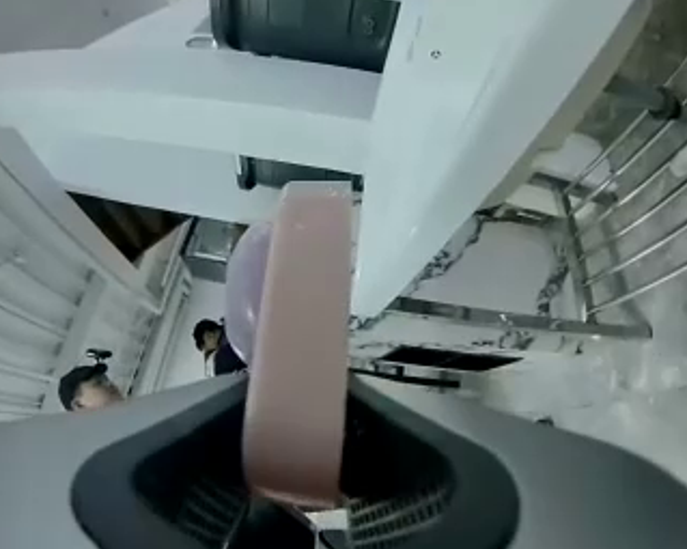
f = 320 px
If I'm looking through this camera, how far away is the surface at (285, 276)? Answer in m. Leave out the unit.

0.10

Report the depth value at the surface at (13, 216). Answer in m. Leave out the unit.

1.56

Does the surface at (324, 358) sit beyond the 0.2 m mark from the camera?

no

